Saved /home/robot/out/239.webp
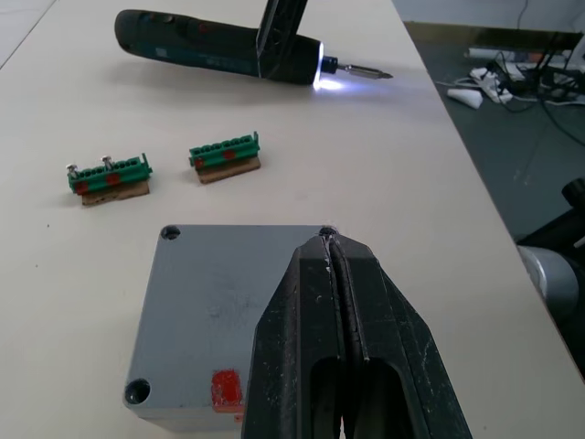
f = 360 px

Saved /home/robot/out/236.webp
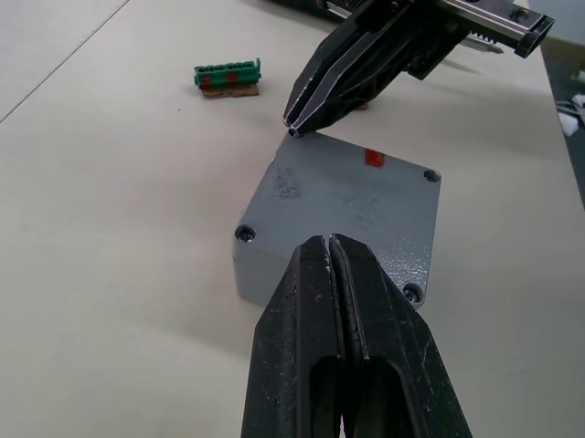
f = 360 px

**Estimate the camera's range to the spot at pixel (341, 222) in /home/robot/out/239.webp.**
Approx. 217 mm.

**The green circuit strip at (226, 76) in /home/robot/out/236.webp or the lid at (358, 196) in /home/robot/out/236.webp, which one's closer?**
The lid.

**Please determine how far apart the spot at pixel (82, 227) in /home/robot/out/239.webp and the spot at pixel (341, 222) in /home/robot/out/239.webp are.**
Approx. 153 mm.

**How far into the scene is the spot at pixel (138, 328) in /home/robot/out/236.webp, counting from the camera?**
Approx. 155 mm.

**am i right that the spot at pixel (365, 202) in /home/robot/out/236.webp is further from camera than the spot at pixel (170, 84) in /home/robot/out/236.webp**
Nope.

